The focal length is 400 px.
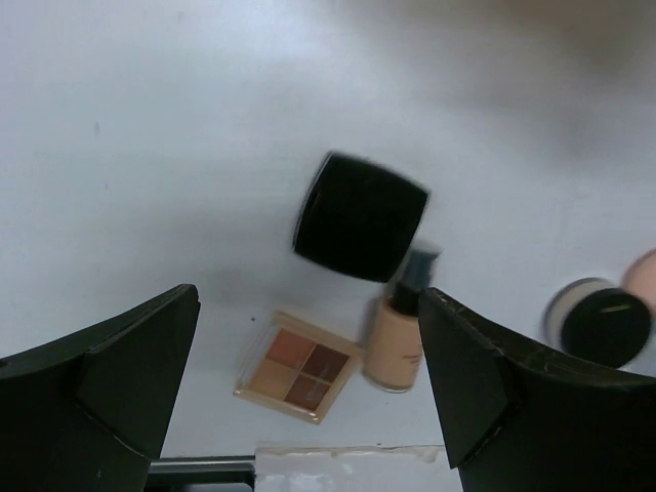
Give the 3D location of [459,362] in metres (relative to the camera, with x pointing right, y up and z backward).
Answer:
(0.036, -0.029, -0.105)

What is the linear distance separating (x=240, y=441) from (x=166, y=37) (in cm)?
27.2

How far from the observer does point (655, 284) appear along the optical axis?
277 millimetres

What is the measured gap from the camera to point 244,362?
27.8 centimetres

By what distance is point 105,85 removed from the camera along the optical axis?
8.41 inches

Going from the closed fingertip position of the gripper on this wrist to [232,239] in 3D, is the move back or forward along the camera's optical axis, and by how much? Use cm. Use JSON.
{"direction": "forward", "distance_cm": 9.9}

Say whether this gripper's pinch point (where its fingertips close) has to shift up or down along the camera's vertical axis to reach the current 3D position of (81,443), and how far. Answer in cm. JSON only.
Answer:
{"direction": "down", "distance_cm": 2.2}

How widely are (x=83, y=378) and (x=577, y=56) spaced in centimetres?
28.6

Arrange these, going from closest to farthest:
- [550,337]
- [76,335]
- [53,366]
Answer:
[53,366], [76,335], [550,337]

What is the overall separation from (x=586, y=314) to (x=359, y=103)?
0.202m

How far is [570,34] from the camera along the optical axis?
0.228m

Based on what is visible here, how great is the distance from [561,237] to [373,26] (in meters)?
0.183

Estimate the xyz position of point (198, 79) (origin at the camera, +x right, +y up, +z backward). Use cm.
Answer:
(-6.6, 9.3, -21.7)

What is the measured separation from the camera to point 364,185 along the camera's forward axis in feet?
0.741

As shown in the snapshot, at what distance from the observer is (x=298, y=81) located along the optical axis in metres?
0.222

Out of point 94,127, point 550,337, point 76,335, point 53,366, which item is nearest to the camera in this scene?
point 53,366

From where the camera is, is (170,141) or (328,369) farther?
(328,369)

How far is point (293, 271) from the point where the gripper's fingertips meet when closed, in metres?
0.111

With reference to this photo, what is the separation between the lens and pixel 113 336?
0.094m

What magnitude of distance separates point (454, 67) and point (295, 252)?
14.0 cm

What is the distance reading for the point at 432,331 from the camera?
0.131m

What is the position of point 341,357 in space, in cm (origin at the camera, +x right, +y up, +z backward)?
(1.5, -7.4, -27.7)

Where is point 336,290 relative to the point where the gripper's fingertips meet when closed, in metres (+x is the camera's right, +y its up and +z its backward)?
(0.016, -0.010, -0.118)

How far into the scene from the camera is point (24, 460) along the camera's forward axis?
0.067 m

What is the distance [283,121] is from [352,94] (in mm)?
42

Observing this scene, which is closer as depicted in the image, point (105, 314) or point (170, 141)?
point (170, 141)

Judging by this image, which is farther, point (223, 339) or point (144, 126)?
point (223, 339)
